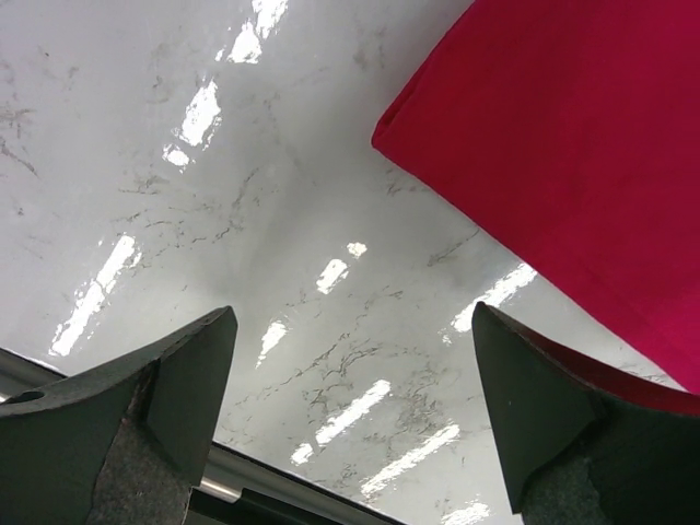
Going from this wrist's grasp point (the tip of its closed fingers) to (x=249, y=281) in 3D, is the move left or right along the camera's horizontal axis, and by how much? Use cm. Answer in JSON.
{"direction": "left", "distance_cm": 3.7}

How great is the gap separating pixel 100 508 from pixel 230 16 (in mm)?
114

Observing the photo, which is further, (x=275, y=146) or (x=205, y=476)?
(x=205, y=476)

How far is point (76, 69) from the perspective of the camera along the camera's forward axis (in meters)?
0.117

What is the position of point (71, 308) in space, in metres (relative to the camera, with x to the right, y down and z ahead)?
(-0.109, 0.017, 0.162)

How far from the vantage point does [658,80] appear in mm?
119

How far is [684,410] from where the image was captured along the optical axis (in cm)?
6.4

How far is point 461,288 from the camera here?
0.520ft

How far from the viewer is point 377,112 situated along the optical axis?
12.5 centimetres

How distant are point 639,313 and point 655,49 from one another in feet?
0.314

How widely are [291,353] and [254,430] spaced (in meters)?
0.053

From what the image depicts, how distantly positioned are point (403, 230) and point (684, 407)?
9.3cm

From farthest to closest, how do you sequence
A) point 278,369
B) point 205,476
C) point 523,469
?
point 205,476 → point 278,369 → point 523,469

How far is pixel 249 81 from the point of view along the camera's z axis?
0.393 ft

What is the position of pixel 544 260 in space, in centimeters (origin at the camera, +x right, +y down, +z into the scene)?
(6.7, -0.1, 15.1)

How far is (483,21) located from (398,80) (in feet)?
0.086

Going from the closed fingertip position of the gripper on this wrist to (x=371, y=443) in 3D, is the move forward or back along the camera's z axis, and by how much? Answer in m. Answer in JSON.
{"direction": "forward", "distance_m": 0.058}

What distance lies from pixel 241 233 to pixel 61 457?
0.091m

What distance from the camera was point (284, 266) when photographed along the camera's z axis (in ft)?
0.500

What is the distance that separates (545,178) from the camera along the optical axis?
0.134 meters

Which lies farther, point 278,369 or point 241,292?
point 278,369

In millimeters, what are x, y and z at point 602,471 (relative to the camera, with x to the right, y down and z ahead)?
(41, 35, 71)

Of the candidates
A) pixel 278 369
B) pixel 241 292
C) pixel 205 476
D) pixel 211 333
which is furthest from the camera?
pixel 205 476

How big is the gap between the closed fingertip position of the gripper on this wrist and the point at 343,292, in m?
0.013

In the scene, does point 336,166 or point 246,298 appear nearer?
point 336,166

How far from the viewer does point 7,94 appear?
4.75 inches

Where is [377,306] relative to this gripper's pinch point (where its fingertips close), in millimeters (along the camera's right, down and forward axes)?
(10, -3, 13)
